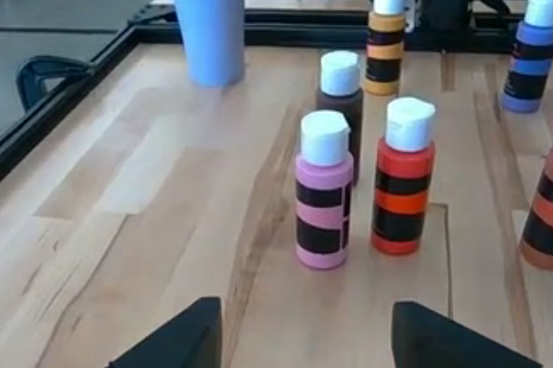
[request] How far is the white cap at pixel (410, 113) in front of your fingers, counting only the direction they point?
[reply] around 21.4 cm
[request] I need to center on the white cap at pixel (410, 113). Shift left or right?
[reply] right
